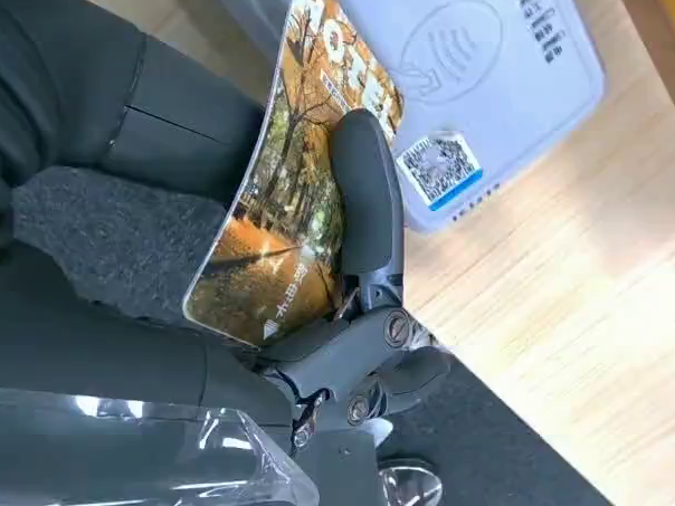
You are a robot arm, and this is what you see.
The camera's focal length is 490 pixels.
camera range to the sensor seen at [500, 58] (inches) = 6
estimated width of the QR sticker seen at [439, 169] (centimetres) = 2
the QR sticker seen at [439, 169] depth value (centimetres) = 16
